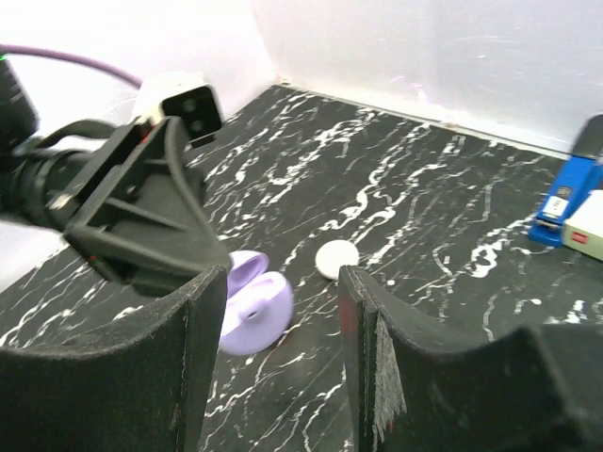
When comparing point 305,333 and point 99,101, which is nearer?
point 305,333

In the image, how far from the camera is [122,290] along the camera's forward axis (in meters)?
0.522

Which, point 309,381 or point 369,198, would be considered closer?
point 309,381

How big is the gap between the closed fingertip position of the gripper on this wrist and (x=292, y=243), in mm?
334

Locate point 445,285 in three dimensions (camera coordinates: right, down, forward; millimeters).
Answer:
(148, 58, 382)

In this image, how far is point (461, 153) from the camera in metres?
0.500

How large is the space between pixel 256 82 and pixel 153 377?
0.815 m

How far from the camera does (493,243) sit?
0.397 meters

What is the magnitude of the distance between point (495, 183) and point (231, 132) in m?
0.481

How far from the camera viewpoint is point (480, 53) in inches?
18.39

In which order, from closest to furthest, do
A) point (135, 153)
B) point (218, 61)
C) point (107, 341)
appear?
point (107, 341) < point (135, 153) < point (218, 61)

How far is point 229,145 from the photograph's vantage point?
691 mm

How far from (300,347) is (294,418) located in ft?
0.227

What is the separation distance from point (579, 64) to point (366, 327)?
46.1 centimetres

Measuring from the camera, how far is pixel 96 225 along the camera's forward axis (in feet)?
0.638

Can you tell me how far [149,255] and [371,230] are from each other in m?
0.316

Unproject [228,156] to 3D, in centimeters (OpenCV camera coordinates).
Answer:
(-13.2, -13.0, 66.5)

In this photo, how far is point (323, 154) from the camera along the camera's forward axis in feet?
1.925

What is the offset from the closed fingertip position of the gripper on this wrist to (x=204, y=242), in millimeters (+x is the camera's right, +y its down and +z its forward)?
(-44, -10, 49)

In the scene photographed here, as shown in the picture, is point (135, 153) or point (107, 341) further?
point (135, 153)

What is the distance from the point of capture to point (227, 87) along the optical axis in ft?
2.536

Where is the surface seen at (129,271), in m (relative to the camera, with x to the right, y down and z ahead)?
(-0.106, 0.026, 0.226)

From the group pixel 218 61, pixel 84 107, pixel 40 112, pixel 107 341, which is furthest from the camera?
pixel 218 61

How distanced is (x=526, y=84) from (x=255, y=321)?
1.496 ft

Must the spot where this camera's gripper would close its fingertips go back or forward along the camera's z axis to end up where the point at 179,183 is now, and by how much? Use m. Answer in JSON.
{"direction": "forward", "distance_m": 0.068}

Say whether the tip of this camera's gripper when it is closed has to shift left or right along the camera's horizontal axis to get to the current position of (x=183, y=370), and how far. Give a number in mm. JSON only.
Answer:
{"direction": "left", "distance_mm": 21}

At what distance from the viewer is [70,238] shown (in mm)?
197
